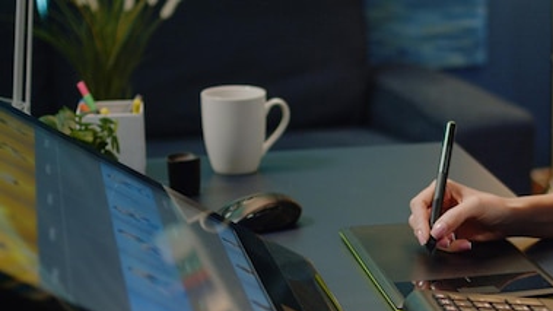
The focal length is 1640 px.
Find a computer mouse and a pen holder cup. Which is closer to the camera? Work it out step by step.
Computer mouse: at (263, 212), depth ≈ 190.4 cm
Pen holder cup: at (126, 130), depth ≈ 216.2 cm
Depths: 190.4 < 216.2
Closer to the camera: computer mouse
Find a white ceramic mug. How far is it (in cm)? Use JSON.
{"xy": [238, 126], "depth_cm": 219.1}
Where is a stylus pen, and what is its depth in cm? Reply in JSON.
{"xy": [441, 180], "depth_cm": 183.9}
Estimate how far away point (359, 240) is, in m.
1.853
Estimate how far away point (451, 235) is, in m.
1.821
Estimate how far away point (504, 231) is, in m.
1.879
